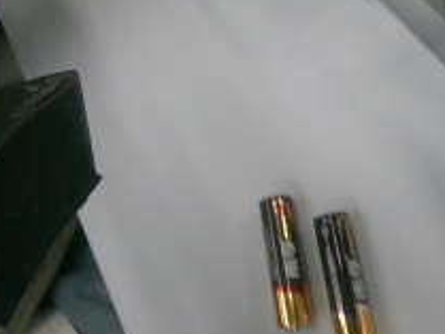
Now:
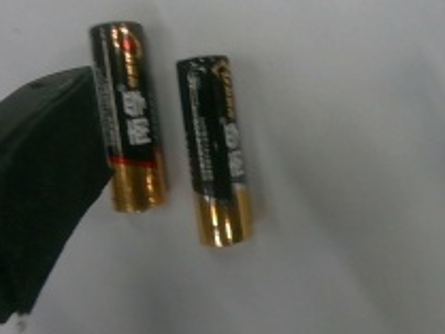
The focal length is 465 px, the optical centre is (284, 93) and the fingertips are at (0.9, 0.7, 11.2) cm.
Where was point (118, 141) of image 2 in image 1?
[279, 276]
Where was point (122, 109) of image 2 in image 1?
[280, 253]
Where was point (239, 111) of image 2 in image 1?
[359, 249]
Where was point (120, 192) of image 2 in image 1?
[281, 313]
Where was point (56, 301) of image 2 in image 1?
out of view
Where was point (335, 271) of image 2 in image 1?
out of view
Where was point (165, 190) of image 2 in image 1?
[311, 313]
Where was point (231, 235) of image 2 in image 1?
out of view
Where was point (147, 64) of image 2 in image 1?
[295, 222]
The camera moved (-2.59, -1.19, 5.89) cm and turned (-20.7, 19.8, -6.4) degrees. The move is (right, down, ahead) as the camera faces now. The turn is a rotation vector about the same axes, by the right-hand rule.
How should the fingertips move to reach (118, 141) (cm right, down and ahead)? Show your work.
In image 1: (279, 276)
Lens distortion: small
Without the rotation = (279, 276) rotated by (20.7, -19.8, 6.4) degrees = (104, 93)
Disparity in y = 93 - 141 = -48 px
Pixels from centre = 93 - 93 = 0 px
Depth = (focal length * move down - pixels from centre * move ahead) / disparity = (465 * (-1.19) - 0 * 5.89) / (-48) = (-553.35 - 0) / (-48) = -553.35 / (-48) = 11.5 cm
Right of the camera = (x - centre x) * depth / focal length = (118 - 284) * 11.5 / 465 = -4.1 cm
Down from the camera = (y - centre y) * depth / focal length = (141 - 93) * 11.5 / 465 = 1.2 cm
From the fingertips = (right, down, depth) - fingertips = (-4.1, 1.2, 11.5) - (0.9, 0.7, 11.2) = (-5.0, 0.5, 0.3) cm
If I closed now, would that point be between the fingertips? no
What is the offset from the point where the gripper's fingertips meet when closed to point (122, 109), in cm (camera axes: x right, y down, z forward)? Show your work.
In image 1: (280, 253)
Lens distortion: small
Without the rotation = (280, 253) rotated by (20.7, -19.8, 6.4) degrees = (107, 72)
Disparity in y = 72 - 109 = -37 px
Pixels from centre = 72 - 93 = -21 px
Depth = (focal length * move down - pixels from centre * move ahead) / disparity = (465 * (-1.19) - (-21) * 5.89) / (-37) = (-553.35 - (-123.69)) / (-37) = -429.66 / (-37) = 11.6 cm
Right of the camera = (x - centre x) * depth / focal length = (122 - 284) * 11.6 / 465 = -4.0 cm
Down from the camera = (y - centre y) * depth / focal length = (109 - 93) * 11.6 / 465 = 0.4 cm
From the fingertips = (right, down, depth) - fingertips = (-4.0, 0.4, 11.6) - (0.9, 0.7, 11.2) = (-4.9, -0.3, 0.4) cm
If I closed now, would that point be between the fingertips? maybe
